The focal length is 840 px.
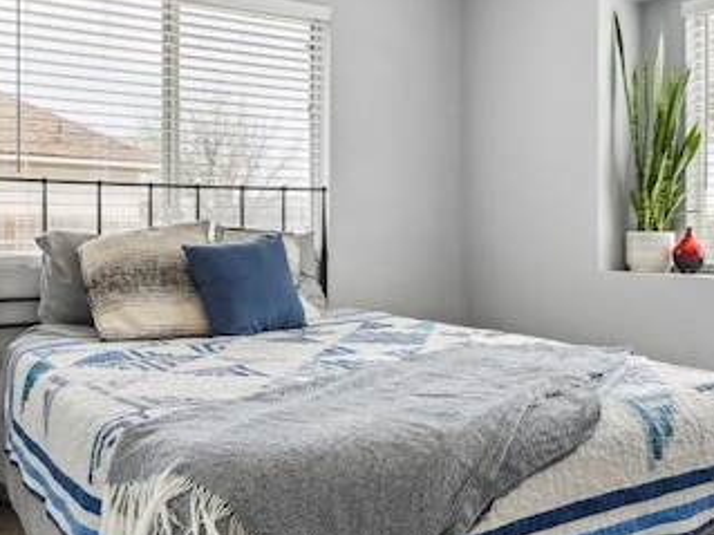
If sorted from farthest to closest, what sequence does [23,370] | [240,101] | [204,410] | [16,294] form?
[240,101], [16,294], [23,370], [204,410]

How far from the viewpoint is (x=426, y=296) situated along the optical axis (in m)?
4.63

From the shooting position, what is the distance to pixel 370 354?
2616mm

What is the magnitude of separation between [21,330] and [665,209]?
288 centimetres

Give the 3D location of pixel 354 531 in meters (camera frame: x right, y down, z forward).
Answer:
(0.00, 0.45, 1.44)

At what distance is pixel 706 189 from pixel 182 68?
2475mm

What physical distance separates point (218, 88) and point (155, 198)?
0.62m

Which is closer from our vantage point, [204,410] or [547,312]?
[204,410]

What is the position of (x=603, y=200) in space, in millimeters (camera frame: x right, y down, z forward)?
(1161, -320, 3970)

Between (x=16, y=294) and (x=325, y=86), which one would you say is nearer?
(x=16, y=294)

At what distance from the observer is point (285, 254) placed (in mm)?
3352

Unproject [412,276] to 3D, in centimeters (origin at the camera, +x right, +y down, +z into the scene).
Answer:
(30, 5, 457)

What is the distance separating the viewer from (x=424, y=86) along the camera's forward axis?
458 cm

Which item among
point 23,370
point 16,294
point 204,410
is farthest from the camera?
point 16,294

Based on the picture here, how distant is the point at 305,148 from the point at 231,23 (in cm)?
71

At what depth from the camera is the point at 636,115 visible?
3987 mm

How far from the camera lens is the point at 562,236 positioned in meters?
4.13

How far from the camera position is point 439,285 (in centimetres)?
469

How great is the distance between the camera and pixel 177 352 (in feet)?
8.86

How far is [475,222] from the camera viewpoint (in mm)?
4686

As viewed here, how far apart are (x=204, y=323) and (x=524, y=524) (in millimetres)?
1665

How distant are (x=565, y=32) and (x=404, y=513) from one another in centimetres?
318
